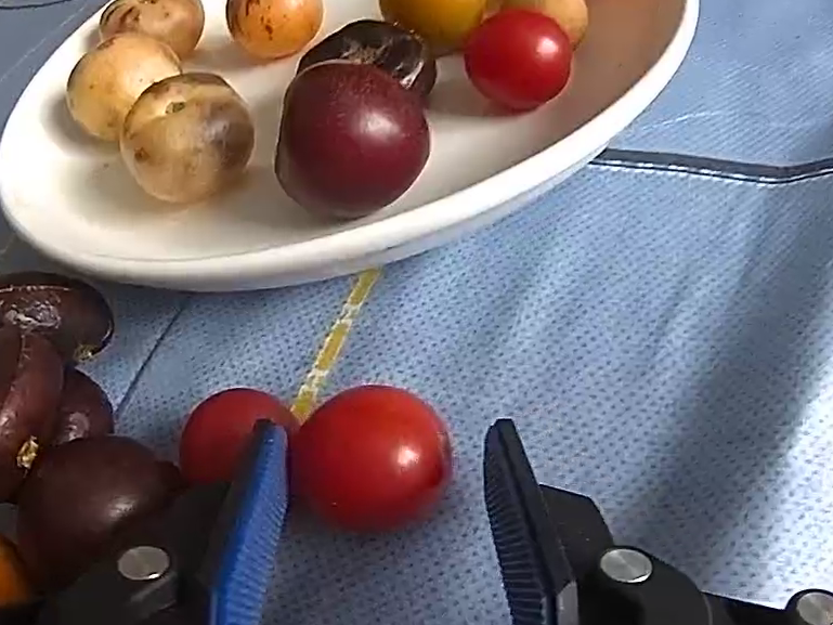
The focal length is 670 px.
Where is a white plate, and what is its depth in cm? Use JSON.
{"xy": [67, 190], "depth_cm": 21.2}
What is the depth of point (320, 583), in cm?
12.6
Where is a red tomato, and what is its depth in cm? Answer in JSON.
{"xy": [368, 463], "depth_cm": 11.7}
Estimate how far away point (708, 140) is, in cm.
18.0
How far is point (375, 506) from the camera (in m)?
0.118
